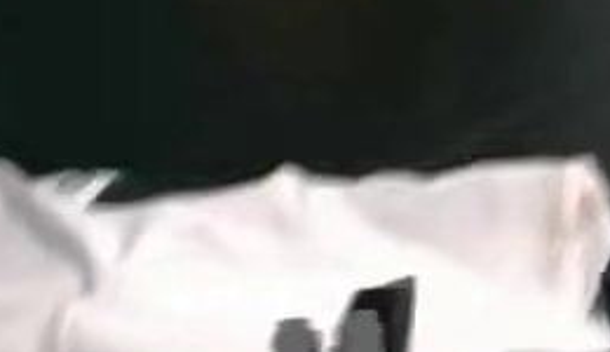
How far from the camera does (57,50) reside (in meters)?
0.56

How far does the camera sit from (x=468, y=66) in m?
0.43

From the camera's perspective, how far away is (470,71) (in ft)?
1.42

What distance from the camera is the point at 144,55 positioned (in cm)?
53.4

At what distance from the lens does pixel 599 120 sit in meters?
0.38

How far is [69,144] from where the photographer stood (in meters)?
0.48

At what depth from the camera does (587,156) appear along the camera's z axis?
0.36 metres

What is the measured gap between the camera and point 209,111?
469 mm

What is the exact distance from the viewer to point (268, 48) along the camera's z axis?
0.50m
